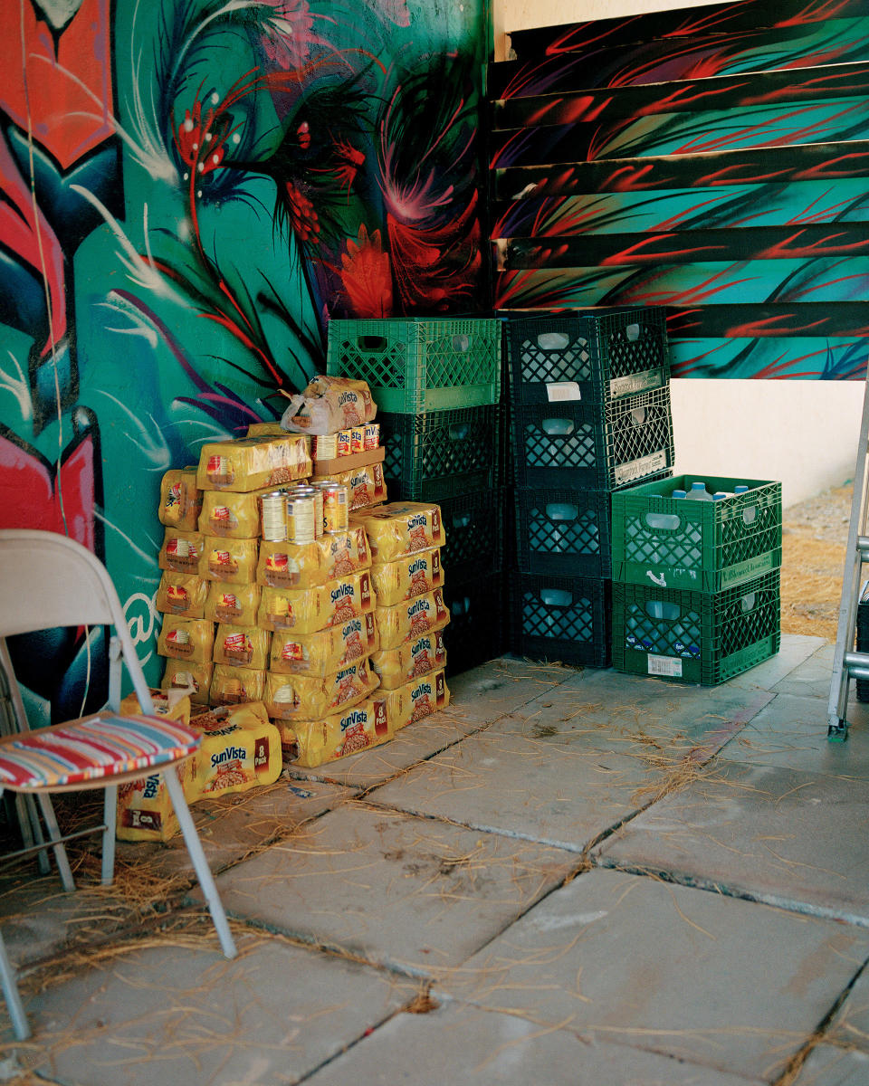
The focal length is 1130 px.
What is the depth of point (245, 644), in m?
4.336
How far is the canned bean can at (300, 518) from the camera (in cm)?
418.0
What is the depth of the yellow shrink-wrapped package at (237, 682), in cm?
435.9
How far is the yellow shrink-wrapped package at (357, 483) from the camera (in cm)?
483.6
